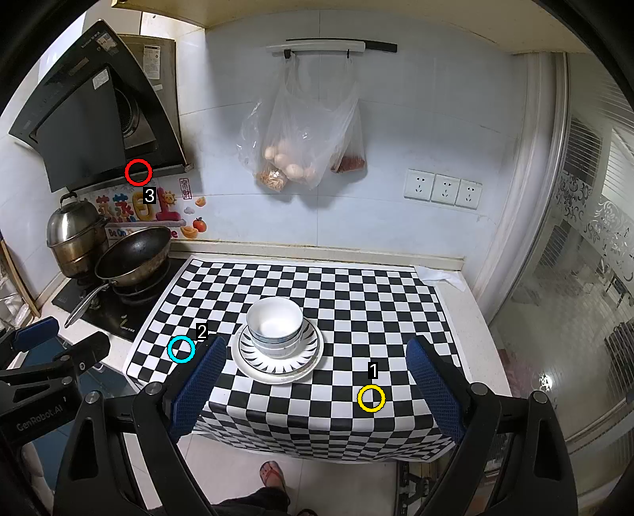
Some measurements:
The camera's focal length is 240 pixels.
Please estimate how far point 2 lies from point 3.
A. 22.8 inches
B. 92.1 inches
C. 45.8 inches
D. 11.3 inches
A. 22.8 inches
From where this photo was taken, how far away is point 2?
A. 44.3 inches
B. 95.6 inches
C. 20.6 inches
C. 20.6 inches
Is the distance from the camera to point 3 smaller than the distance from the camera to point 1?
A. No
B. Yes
A. No
